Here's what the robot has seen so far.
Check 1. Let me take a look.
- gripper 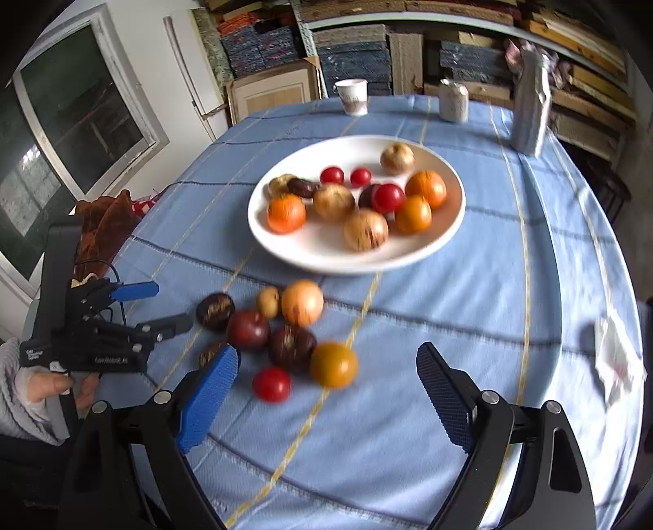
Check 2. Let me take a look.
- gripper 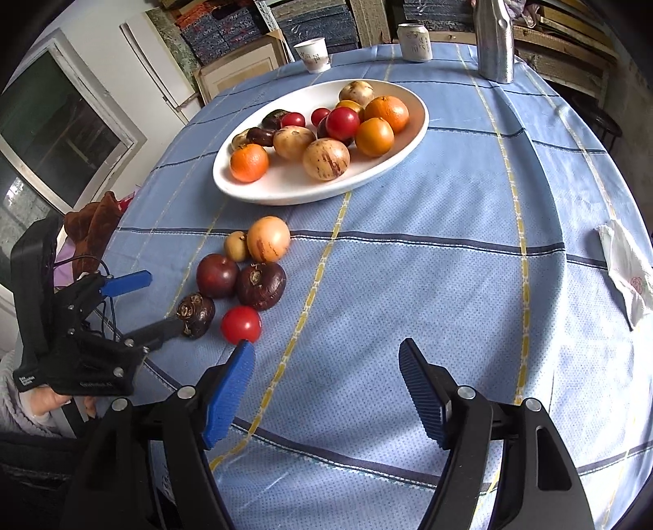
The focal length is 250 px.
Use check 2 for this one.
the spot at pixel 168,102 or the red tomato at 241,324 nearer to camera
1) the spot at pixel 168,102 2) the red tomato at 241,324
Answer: 2) the red tomato at 241,324
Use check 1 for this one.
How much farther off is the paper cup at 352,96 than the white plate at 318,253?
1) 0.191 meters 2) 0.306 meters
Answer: 1) 0.191 meters
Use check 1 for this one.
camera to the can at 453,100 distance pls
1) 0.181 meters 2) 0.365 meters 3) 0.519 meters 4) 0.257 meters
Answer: 2) 0.365 meters
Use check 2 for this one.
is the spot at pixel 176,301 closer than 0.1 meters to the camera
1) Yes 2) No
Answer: 2) No
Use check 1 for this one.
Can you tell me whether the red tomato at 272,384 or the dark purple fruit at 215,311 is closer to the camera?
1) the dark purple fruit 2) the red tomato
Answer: 2) the red tomato
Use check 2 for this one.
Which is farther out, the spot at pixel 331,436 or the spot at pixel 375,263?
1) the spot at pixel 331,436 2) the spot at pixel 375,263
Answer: 2) the spot at pixel 375,263
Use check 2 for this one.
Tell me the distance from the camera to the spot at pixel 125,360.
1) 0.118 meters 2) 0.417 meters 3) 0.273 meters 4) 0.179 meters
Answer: 1) 0.118 meters
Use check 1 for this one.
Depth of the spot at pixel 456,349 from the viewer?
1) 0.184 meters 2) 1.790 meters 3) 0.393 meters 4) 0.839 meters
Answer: 1) 0.184 meters
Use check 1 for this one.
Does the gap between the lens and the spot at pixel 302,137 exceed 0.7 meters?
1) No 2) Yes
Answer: 1) No
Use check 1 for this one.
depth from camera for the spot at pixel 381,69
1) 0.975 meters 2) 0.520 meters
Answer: 1) 0.975 meters
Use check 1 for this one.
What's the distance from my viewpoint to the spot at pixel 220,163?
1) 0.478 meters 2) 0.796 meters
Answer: 1) 0.478 meters
